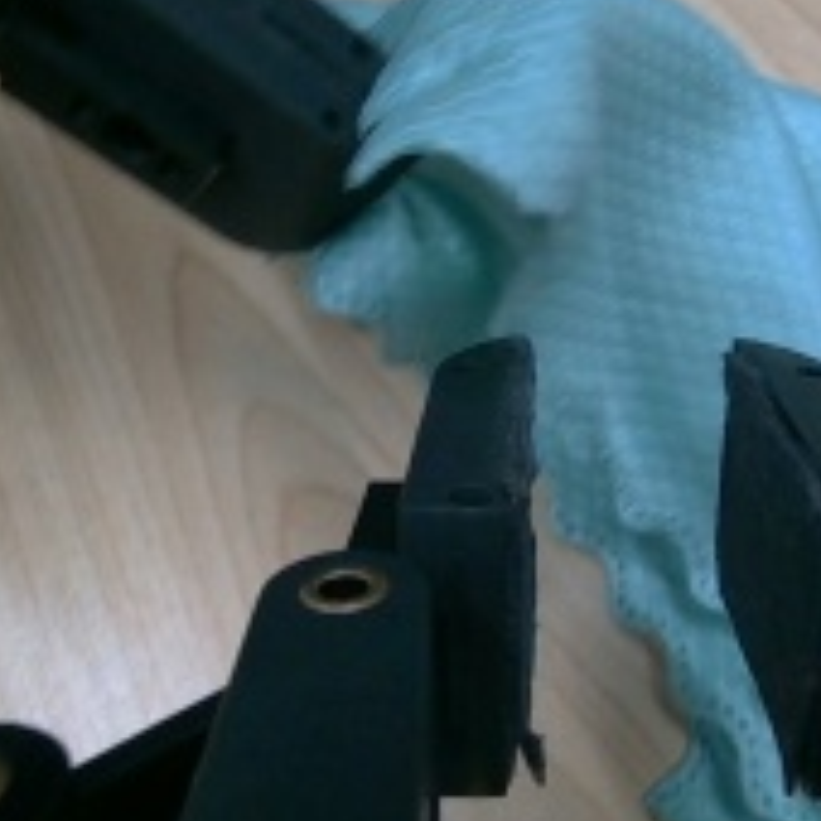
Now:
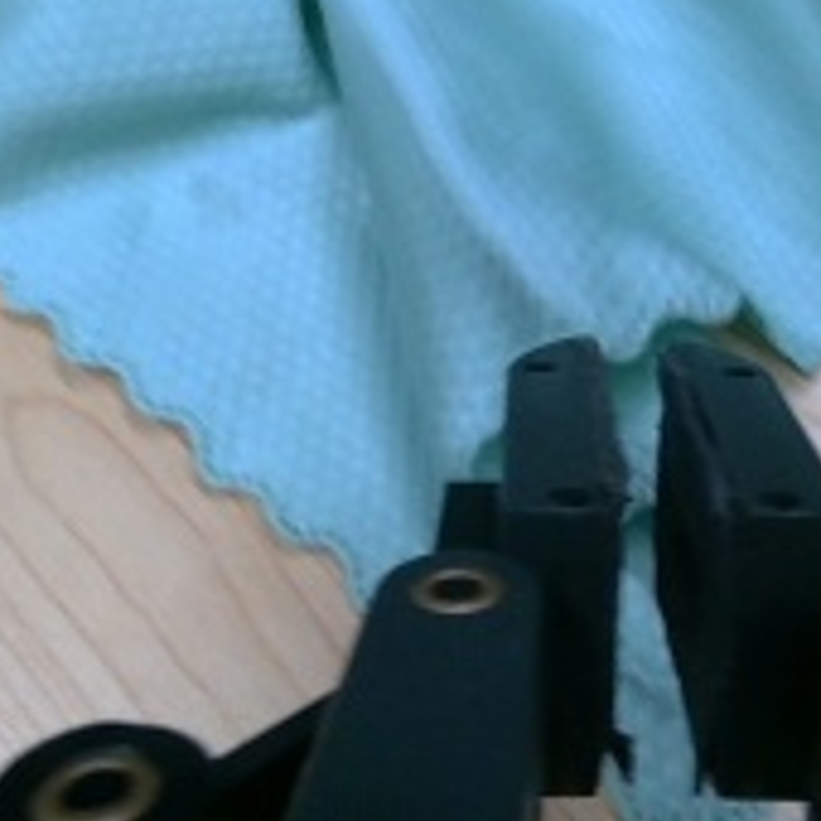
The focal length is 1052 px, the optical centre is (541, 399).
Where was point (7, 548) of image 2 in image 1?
out of view
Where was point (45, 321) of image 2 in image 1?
hidden
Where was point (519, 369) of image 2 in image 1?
on the gripper
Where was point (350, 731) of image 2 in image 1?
on the gripper
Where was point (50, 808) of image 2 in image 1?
on the gripper
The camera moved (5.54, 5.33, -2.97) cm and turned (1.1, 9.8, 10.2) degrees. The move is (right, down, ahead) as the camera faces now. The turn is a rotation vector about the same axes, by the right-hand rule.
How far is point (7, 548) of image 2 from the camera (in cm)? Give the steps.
Match in image 1: out of view, so can't triangulate
Depth by eye ≈ 13.4 cm
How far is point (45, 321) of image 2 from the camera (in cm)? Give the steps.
Match in image 1: hidden, so can't triangulate
Depth by eye ≈ 14.9 cm
